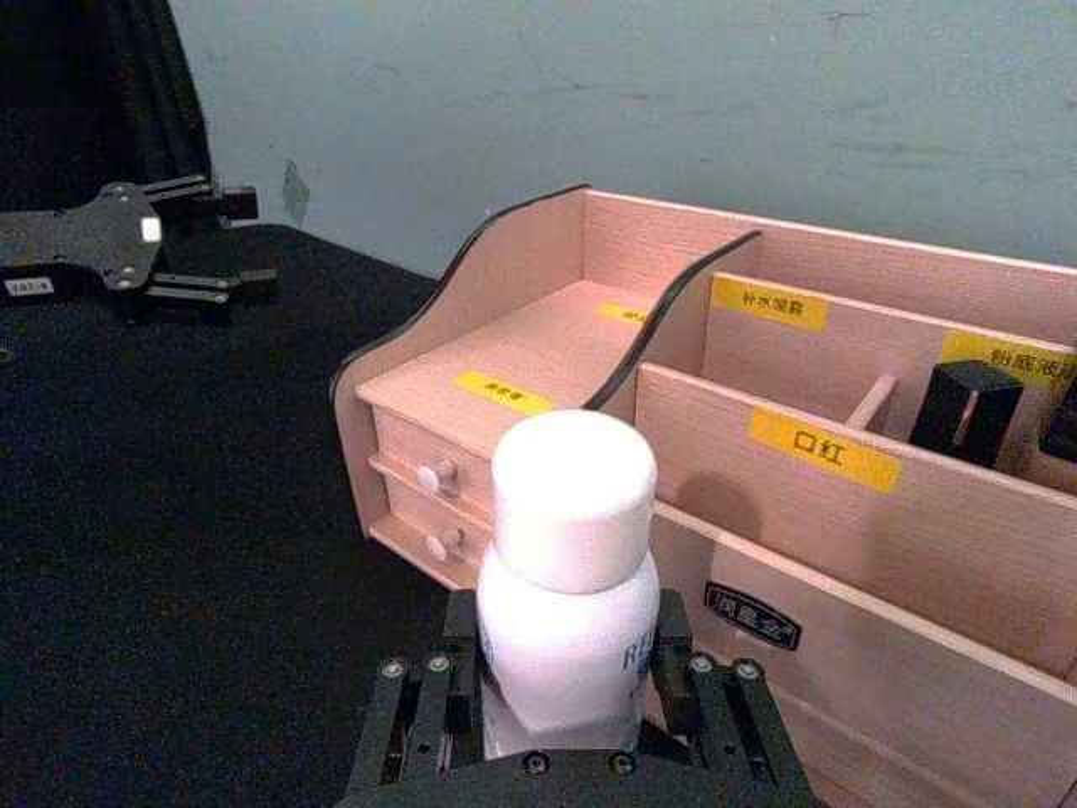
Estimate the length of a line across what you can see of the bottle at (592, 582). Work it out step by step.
Real size ≈ 3.8 cm
Endpoints: (478, 586), (656, 581)
Apparent size = √((656 - 478)² + (586 - 581)²) = 178 px
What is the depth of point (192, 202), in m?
0.370
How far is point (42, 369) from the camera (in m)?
0.511
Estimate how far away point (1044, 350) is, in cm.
22.1
